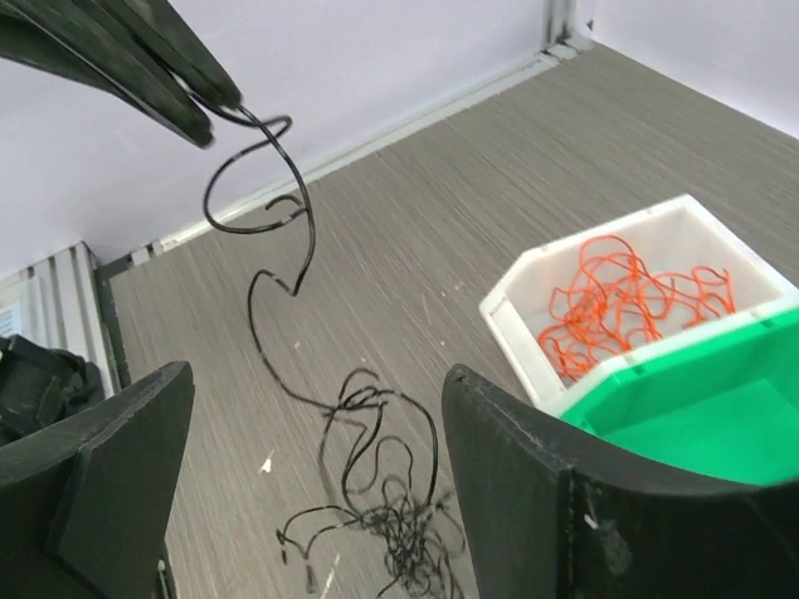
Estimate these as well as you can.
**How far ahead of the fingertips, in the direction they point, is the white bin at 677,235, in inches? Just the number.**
9.3

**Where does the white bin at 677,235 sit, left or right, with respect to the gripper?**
right

